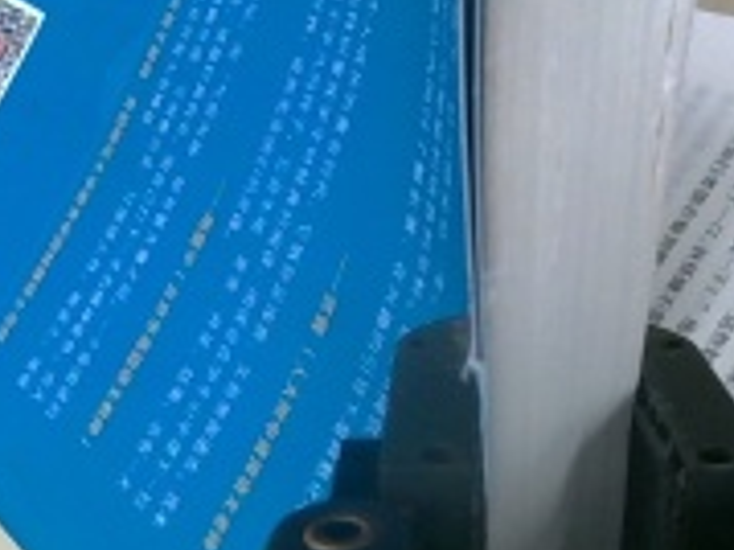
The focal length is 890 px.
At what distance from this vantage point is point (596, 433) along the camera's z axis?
8.6 cm

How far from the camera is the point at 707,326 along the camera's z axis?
154mm

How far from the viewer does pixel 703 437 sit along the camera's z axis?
7.8 centimetres

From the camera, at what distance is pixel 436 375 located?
9.8 cm

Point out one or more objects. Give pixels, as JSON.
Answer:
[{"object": "thick blue-covered paperback book", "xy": [198, 153]}]

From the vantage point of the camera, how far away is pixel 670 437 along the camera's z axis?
0.257ft

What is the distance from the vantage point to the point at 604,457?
87 mm
